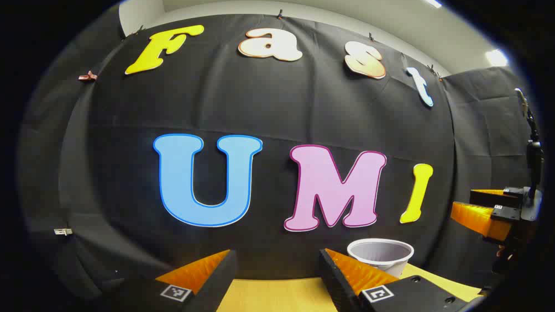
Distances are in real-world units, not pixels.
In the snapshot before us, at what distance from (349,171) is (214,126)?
1.196ft

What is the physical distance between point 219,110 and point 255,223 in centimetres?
33.6

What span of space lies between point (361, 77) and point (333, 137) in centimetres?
27.1

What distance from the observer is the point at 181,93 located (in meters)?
0.402

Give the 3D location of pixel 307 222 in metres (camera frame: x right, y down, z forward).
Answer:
(0.077, 0.195, 0.423)

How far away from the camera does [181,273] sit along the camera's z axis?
7.8 centimetres

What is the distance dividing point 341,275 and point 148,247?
0.587 metres

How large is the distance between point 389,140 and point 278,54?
44.3 cm

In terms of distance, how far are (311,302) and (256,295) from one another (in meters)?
0.181

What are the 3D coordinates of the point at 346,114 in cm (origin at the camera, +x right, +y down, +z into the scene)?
(18.7, -13.3, 44.4)

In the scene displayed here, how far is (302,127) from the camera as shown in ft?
1.381

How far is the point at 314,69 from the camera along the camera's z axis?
1.462ft

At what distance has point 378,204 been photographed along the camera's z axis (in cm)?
45.8

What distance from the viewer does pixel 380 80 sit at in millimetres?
488

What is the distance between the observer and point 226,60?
43.1 centimetres

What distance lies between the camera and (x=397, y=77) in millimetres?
507

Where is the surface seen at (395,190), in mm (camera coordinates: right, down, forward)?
(380, 118, 467)

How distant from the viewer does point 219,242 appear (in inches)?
15.85
